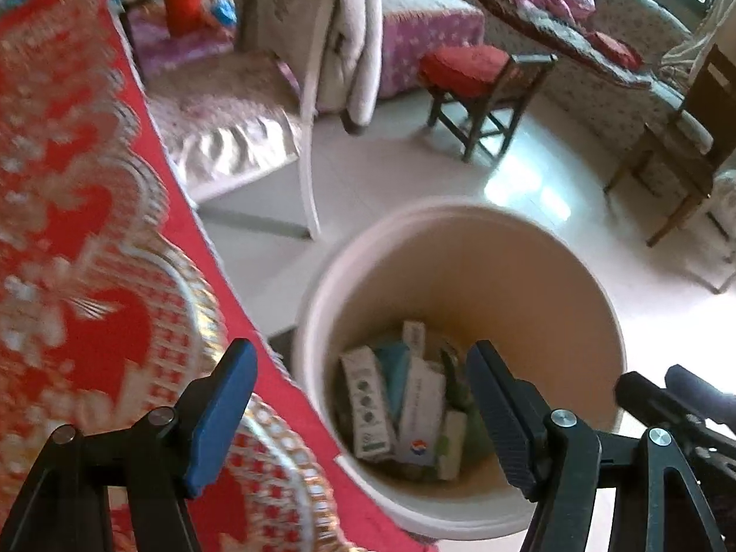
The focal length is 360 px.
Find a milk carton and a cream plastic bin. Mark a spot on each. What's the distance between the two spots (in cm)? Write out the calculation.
Milk carton: pixel (367, 412), depth ≈ 33.6 cm
Cream plastic bin: pixel (590, 297), depth ≈ 27.0 cm
Gap across the image ≈ 22.8 cm
Depth gap = 33.6 − 27.0 = 6.6 cm
Distance = √(gap across the image² + depth gap²) = √(22.8² + 6.6²) = 23.7 cm
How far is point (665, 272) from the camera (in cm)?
121.1
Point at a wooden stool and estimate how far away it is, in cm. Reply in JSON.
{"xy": [484, 92], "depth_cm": 110.3}
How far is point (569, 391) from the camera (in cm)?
29.1
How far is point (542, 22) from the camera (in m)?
1.594
